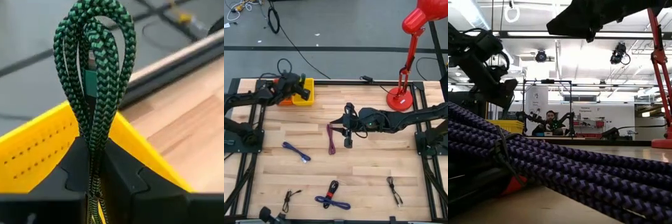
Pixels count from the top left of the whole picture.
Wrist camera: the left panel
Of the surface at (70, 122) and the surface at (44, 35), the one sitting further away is the surface at (44, 35).
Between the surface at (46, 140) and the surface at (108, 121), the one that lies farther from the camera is the surface at (46, 140).
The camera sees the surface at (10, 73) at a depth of 5 feet.
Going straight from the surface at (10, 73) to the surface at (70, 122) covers 4 feet.
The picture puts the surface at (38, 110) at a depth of 4 feet.
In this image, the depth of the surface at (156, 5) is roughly 7 feet.
